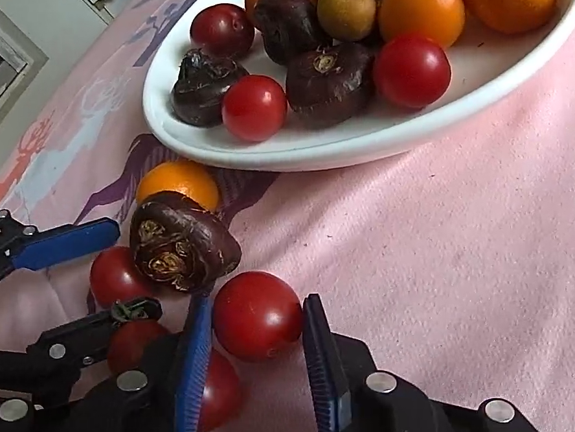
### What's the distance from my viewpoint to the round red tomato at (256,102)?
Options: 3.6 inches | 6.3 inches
6.3 inches

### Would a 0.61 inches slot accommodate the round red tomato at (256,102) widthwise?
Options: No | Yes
No

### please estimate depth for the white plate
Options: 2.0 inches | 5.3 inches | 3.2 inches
5.3 inches

